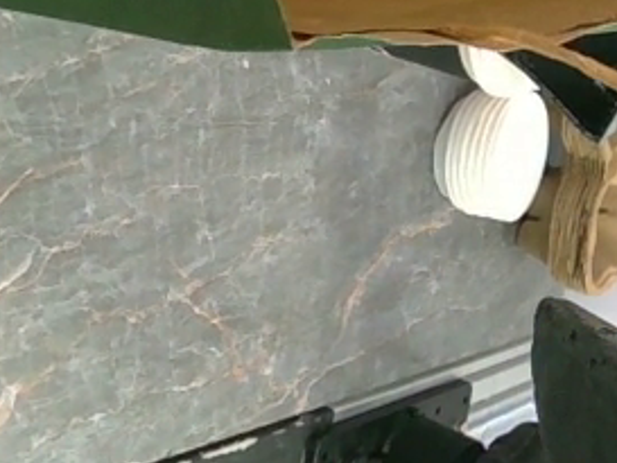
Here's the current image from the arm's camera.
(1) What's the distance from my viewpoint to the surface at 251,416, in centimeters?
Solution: About 60.8 centimeters.
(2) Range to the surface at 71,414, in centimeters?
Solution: It's roughly 49.1 centimeters from the lens.
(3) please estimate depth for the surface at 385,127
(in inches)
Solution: Approximately 25.1 inches.
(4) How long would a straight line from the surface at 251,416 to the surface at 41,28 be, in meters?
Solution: About 0.288 meters, straight-line.
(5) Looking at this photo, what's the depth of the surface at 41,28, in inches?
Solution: Looks like 16.6 inches.
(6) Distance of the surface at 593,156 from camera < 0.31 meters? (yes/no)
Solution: no
